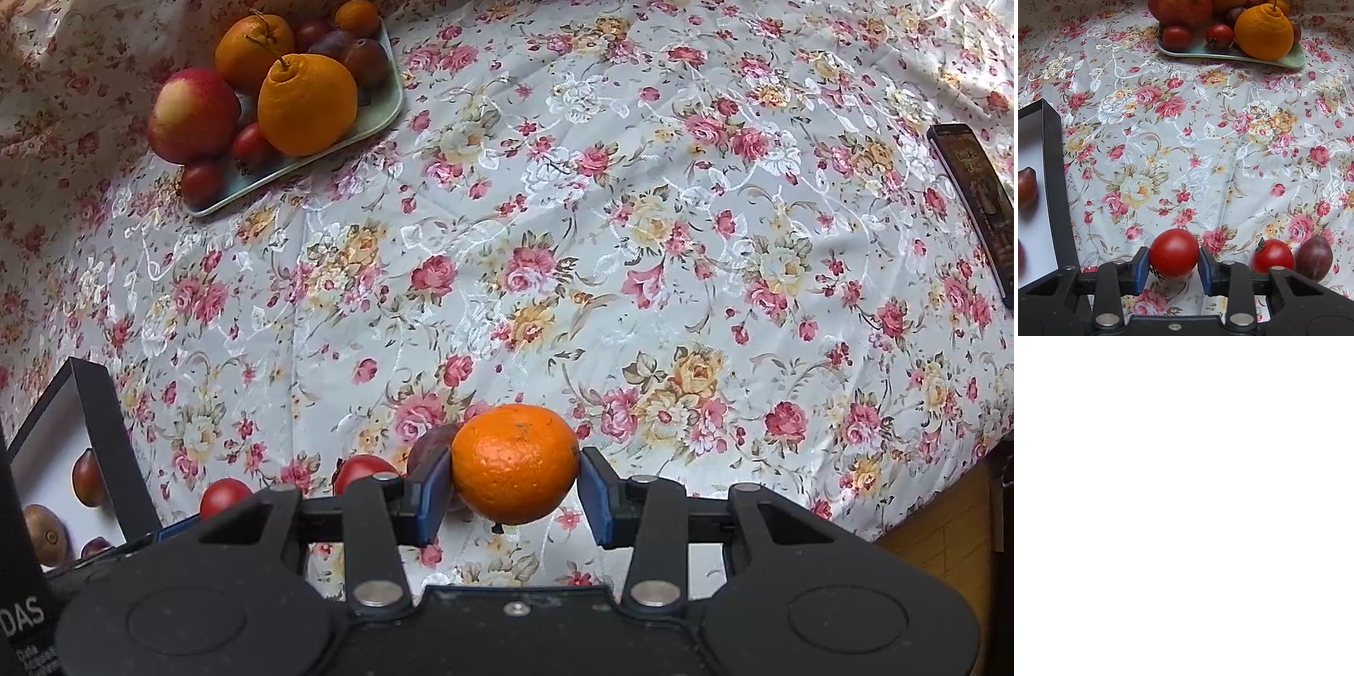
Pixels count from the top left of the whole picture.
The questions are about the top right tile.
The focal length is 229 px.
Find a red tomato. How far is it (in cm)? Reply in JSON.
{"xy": [1173, 252], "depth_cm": 13.7}
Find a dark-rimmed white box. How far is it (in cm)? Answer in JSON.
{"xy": [1053, 171], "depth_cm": 17.4}
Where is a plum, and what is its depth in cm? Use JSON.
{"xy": [1315, 257], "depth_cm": 15.3}
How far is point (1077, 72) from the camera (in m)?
0.232
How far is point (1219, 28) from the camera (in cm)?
20.1
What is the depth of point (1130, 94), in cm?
21.8
